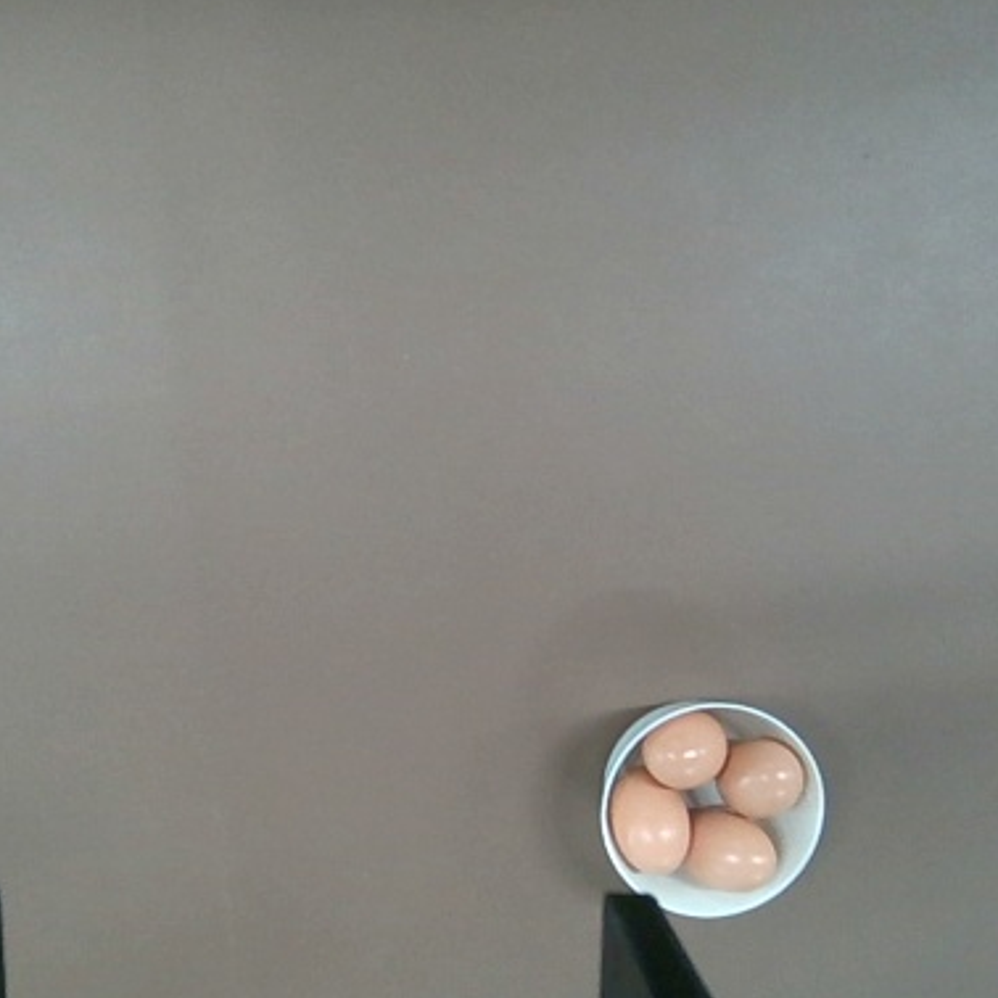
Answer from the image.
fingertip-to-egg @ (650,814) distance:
417 millimeters
